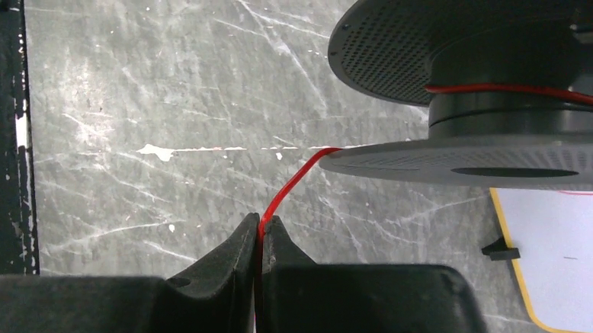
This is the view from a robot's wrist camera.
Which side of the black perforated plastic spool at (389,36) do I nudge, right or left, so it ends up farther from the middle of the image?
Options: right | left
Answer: left
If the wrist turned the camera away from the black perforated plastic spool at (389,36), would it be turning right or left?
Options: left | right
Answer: left
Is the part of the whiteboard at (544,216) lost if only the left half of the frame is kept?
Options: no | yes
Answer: yes
